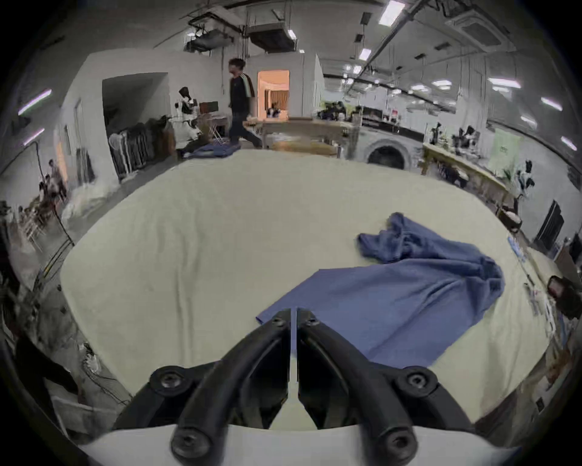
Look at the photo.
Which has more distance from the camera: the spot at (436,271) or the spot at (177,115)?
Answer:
The spot at (177,115).
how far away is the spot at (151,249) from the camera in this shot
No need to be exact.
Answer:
About 297 millimetres.
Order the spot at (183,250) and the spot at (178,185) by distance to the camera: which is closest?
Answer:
The spot at (183,250).
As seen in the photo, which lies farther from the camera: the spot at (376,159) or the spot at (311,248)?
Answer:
The spot at (376,159).
